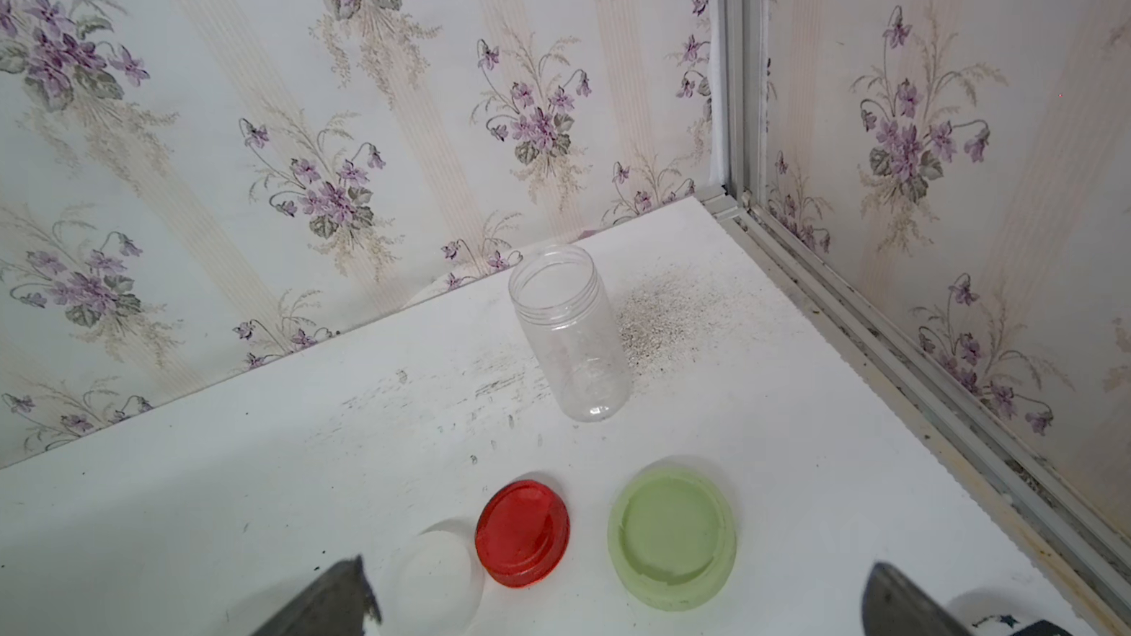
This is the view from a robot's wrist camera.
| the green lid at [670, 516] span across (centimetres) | 8 |
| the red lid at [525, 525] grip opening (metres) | 0.06 |
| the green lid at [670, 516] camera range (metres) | 0.32 |
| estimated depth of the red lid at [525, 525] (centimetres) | 33 |
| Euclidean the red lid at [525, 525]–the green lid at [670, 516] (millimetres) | 96 |
